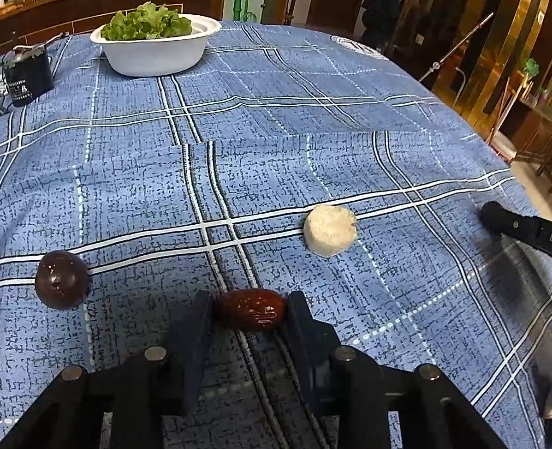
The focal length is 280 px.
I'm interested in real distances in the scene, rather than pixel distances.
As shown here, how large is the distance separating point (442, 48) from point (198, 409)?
3386mm

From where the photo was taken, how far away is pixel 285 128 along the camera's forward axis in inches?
8.82

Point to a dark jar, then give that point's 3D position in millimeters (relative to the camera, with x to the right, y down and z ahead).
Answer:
(27,76), at (-256, -158, 179)

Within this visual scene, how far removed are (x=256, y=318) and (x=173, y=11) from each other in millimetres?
360

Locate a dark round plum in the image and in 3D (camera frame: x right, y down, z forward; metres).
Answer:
[62, 279], at (-0.092, 0.024, 0.095)

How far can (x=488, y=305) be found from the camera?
154 millimetres

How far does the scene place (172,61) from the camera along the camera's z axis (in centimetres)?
24.0

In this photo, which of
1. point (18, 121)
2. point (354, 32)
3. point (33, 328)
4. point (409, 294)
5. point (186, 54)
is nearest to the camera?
point (33, 328)

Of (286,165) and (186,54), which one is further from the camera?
(186,54)

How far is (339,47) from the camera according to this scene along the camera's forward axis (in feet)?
1.402

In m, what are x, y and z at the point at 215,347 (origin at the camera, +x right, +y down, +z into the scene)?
(-0.025, 0.053, 0.112)

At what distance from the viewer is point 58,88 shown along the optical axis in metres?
0.213

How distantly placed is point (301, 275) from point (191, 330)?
7.2cm

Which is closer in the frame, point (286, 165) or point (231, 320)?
point (231, 320)

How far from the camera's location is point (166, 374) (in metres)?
0.065

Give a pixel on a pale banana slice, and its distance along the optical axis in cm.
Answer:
[329, 230], 14.8 cm

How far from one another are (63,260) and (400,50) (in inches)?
138.77

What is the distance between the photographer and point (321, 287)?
0.462 ft

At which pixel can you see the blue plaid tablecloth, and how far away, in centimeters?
(298,122), 23.5 centimeters

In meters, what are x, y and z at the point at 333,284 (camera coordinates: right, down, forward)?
(0.030, 0.031, 0.143)

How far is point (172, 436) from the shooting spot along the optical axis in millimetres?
83

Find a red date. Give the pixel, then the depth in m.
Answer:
(251, 309), 0.112 m
